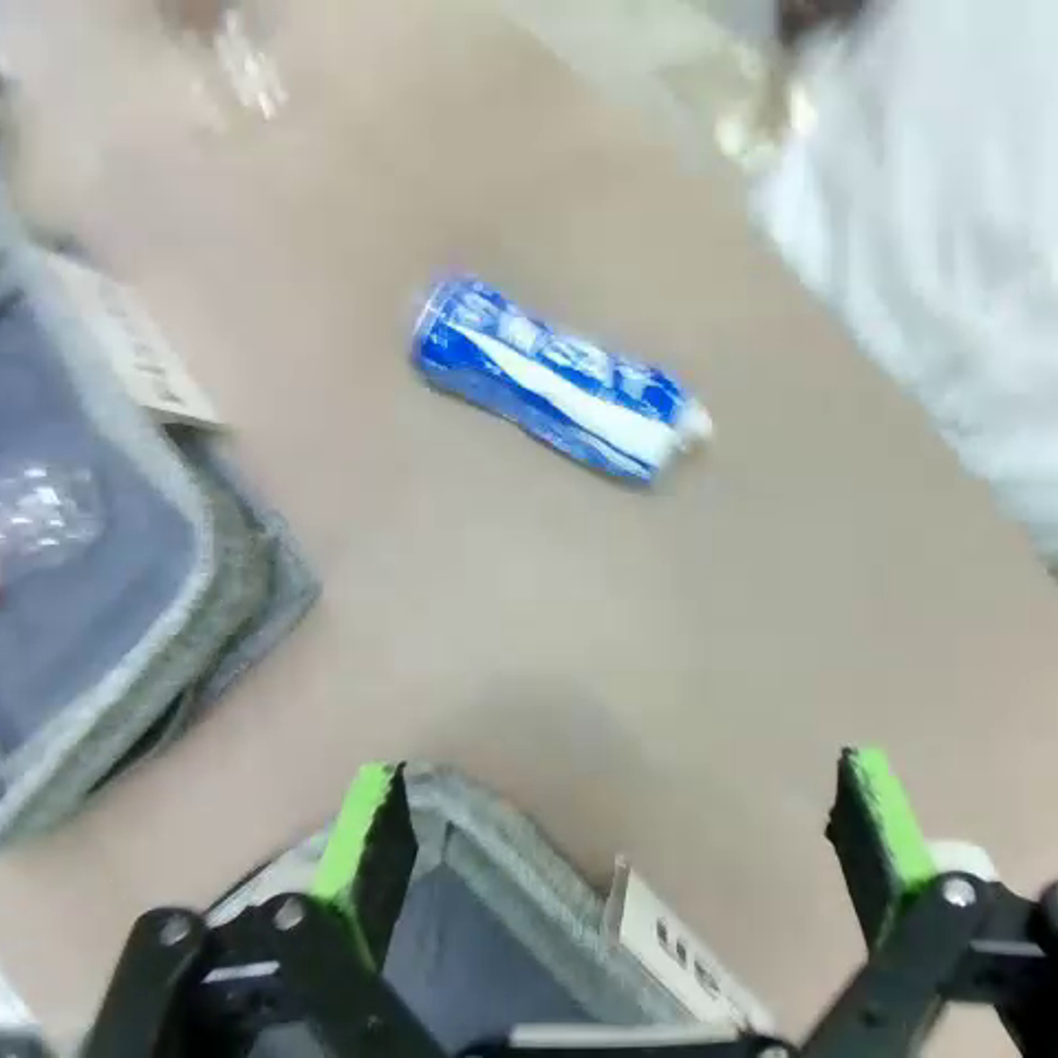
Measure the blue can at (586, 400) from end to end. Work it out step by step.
Actual size ≈ 13.6 cm
Edges: (417, 316), (683, 449)
Size in the image = √((683 - 417)² + (449 - 316)²) = 297 px
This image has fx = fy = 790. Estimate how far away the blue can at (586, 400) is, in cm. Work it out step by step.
Depth = focal length × actual size / size in the image = 790 × 13.6 / 297 = 36.2 cm
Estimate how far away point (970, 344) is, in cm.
39.2
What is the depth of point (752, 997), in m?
0.347
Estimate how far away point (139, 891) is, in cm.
31.2
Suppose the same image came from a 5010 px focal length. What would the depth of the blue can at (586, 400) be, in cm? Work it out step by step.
Depth = focal length × actual size / size in the image = 5010 × 13.6 / 297 = 229.4 cm
